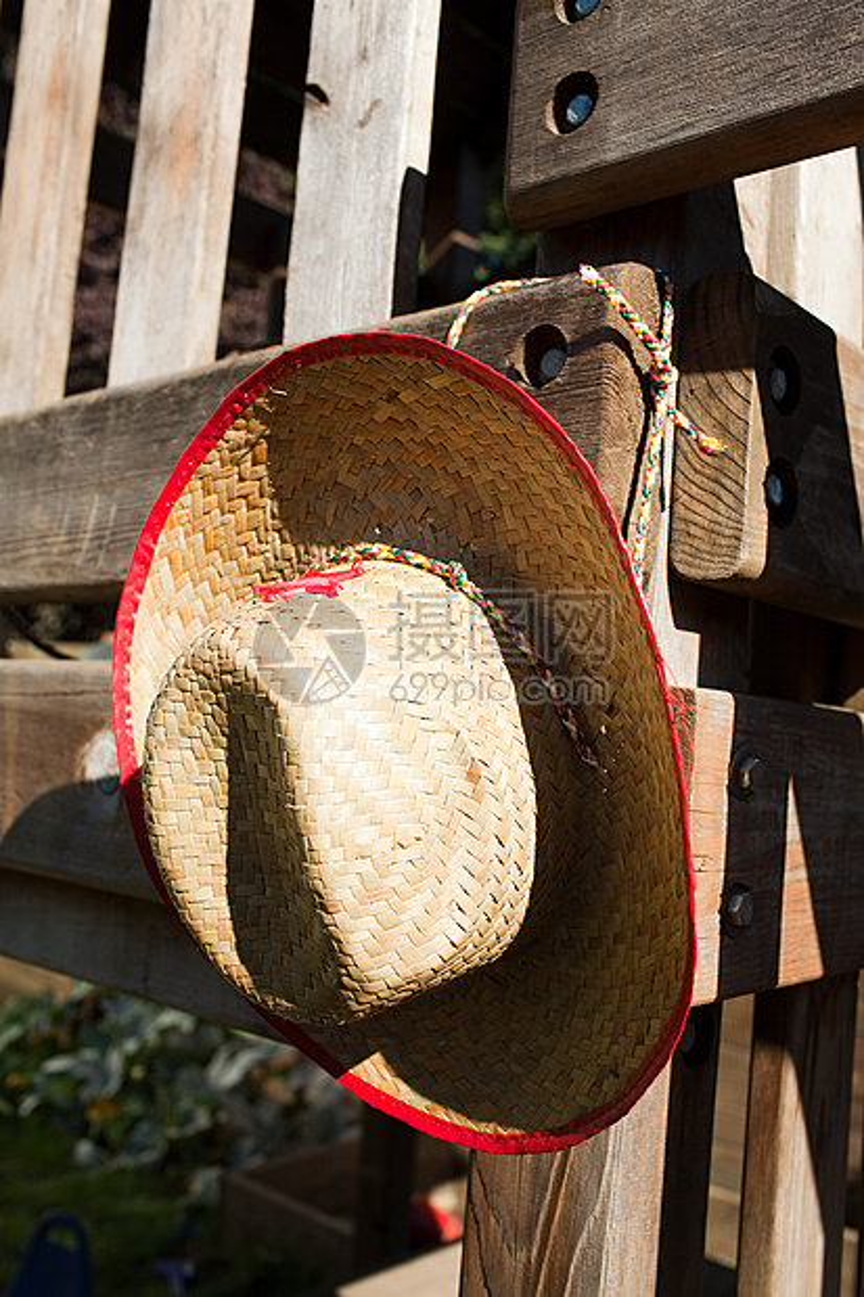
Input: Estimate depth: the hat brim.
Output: Approximately 0.720 metres.
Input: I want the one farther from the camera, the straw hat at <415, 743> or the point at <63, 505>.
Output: The point at <63, 505>.
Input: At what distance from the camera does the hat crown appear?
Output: Approximately 0.669 metres.
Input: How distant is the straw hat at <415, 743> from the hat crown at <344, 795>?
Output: Approximately 0.034 metres.
